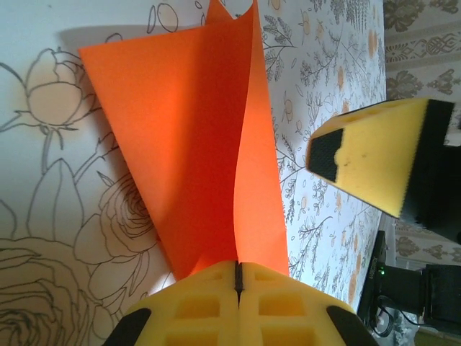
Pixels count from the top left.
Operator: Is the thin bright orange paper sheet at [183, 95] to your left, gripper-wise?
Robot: yes
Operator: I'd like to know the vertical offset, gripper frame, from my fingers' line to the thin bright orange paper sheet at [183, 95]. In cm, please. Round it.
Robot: up by 5 centimetres
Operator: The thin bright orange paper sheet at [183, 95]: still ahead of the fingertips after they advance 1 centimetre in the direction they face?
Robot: yes
